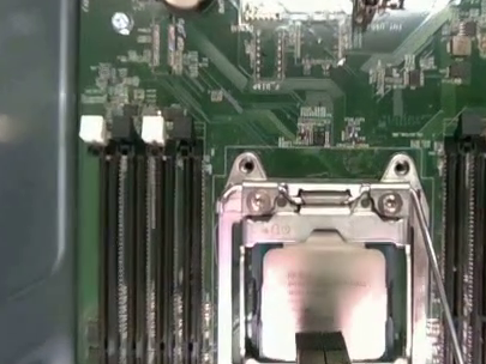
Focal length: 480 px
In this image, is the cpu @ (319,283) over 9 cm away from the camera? yes
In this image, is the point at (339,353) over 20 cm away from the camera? no
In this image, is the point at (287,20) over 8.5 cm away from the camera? yes
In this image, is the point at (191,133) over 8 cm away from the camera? yes
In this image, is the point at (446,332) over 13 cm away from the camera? yes
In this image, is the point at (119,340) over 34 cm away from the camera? no
